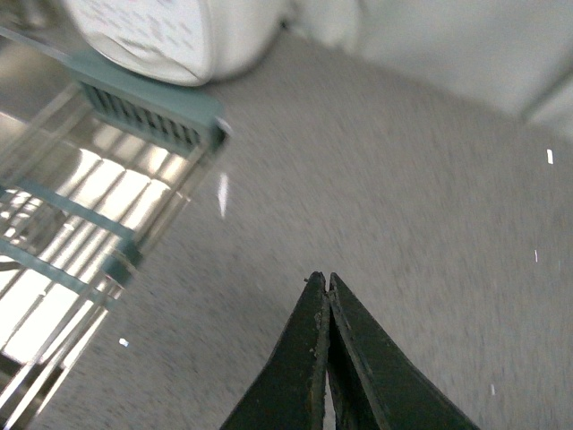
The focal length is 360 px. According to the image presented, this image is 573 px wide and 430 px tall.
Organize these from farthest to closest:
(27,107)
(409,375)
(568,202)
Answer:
(27,107), (568,202), (409,375)

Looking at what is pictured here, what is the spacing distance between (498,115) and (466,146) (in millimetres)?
80

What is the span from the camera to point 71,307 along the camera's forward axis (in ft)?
1.149

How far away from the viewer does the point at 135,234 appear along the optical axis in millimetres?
348

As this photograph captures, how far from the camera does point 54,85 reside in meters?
0.452

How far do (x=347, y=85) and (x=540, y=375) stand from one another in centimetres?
36.1

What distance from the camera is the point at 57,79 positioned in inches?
17.81

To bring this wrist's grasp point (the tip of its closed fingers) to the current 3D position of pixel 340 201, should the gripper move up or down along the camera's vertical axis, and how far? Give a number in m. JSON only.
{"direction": "up", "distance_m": 0.038}

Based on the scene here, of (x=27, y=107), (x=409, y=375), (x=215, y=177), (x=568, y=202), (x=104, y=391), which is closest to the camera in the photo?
(x=409, y=375)

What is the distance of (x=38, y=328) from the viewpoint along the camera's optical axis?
1.111ft

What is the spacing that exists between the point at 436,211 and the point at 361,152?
0.102 metres

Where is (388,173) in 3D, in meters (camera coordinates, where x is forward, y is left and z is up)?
(0.386, -0.110, 0.050)

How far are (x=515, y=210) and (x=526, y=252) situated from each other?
49 millimetres

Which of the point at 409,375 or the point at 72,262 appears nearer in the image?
the point at 409,375

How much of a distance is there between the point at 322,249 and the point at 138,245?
0.590 ft

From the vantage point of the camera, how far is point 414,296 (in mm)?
321

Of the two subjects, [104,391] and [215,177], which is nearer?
[104,391]

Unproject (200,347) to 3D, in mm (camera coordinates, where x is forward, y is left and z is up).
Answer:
(282, 68, -101)

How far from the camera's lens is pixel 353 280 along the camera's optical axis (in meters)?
0.322

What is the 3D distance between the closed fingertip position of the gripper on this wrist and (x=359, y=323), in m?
0.026

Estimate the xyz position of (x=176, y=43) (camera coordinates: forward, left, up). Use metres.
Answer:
(0.345, 0.107, 0.172)

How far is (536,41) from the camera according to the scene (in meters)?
0.364

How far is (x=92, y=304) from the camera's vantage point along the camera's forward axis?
34.6 centimetres

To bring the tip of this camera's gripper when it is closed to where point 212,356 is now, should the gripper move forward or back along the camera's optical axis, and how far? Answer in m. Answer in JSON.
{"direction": "forward", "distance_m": 0.178}

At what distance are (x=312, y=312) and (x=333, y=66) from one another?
44.2 centimetres

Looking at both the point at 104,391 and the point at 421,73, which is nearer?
the point at 104,391

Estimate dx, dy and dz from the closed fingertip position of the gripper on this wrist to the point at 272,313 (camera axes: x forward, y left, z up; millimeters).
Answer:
(199, 22, -61)
